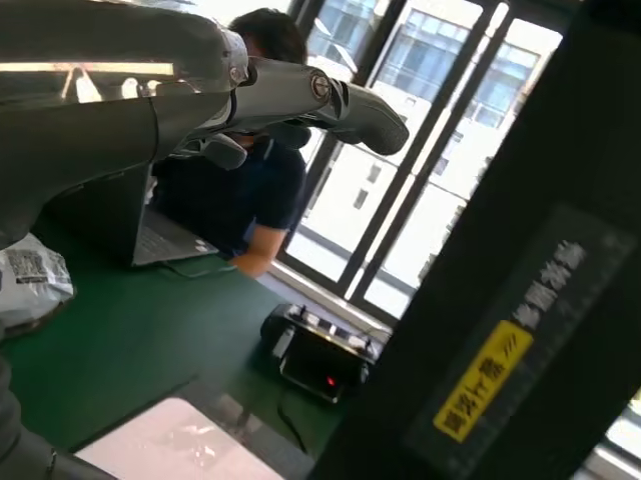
**Find the depth of the hard black scanner post at (511,300). In centimeters, please.**
30.3 cm

**How far away from the viewer does point (608,359) sit? In centimeters, please.**
28.5 cm

**I need to know: is point (620,190) nearer the camera than point (312,232) is?**
yep

**If I'm looking through this camera, how far away is point (405,330)? In centimeters, please.**
33.1 cm

**Looking at this photo, what's the depth of point (636,60)? In centimeters, please.**
27.3 cm

**For this image, determine the depth of point (466,281). In centimeters, please.**
31.3 cm

**Can you tell how far point (476,327) is from the camera? In centimeters, please.**
31.2 cm

